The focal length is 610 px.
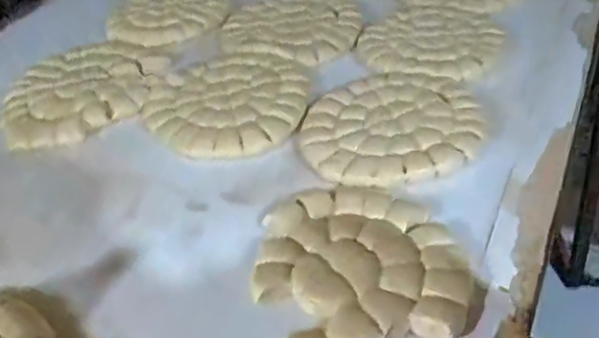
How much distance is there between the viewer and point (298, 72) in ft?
3.428

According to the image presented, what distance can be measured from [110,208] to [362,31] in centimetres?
56.2

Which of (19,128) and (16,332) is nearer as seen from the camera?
(16,332)

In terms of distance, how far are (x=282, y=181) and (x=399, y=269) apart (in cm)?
22.9

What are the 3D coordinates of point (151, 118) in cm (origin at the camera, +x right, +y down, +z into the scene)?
(-24.2, -8.3, 99.2)

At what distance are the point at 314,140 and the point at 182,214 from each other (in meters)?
0.242

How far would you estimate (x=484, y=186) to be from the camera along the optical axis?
32.24 inches

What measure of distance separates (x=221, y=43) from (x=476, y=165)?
558 millimetres

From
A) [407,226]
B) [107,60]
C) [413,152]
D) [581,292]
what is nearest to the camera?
[407,226]

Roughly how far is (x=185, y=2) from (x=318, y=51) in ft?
1.276

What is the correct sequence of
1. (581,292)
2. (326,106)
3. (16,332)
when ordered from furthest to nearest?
(581,292)
(326,106)
(16,332)

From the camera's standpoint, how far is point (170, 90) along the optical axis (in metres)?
1.033

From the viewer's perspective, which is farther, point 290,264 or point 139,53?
point 139,53

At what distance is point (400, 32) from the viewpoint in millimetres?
1157

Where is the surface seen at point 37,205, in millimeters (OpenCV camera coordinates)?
(-359, 50, 838)

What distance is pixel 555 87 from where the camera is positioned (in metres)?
1.139

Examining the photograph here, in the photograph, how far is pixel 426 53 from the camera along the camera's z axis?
3.526 feet

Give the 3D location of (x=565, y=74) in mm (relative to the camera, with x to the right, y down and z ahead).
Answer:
(484, -171, 1098)

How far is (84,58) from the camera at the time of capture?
1.161m

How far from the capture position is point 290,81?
3.350 feet

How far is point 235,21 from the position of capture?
1.238 meters

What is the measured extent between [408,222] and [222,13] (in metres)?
0.705
